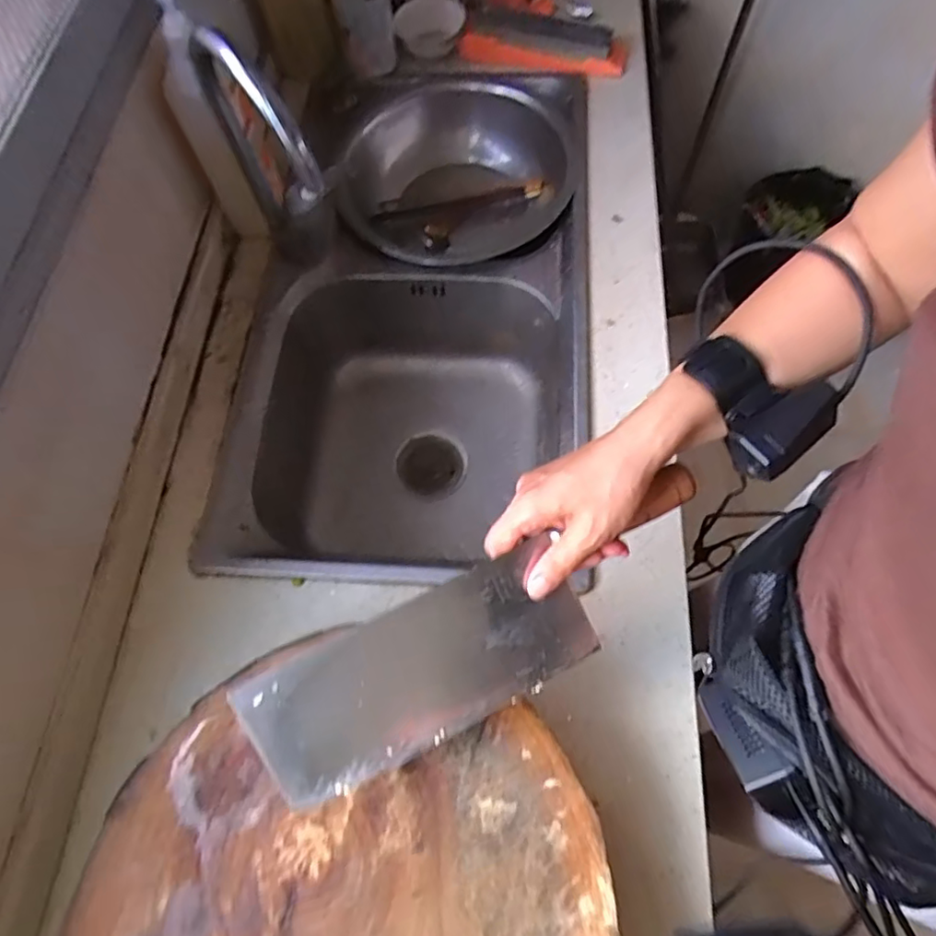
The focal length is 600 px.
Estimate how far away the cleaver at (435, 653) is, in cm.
41.0
